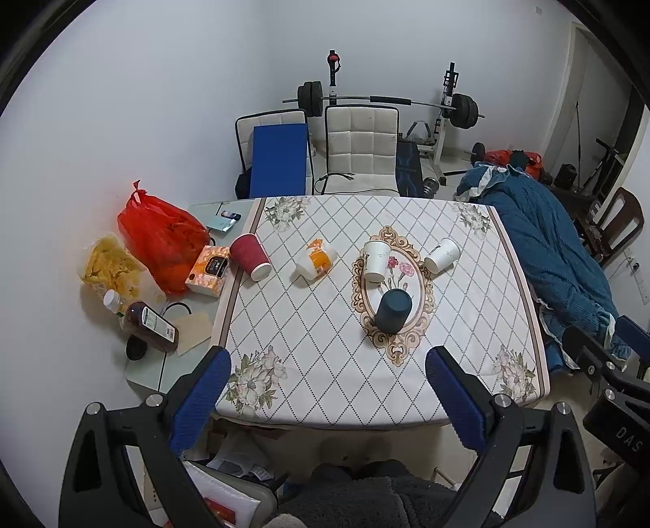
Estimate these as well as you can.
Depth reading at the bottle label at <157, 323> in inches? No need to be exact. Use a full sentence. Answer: The bottle label at <157, 323> lies at roughly 19 inches from the camera.
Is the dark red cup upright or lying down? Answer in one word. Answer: Lying
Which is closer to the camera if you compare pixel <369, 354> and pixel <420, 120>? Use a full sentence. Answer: Of pixel <369, 354> and pixel <420, 120>, the one in front from the camera's view is pixel <369, 354>.
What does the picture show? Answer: Two dark gripper arms with blue pads reach toward a table with a patterned cloth and several cups, in a white-walled room with a barbell on a rack behind.
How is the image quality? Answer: The scene is brightly lit and mostly clear, with wide-angle distortion and dark corners.
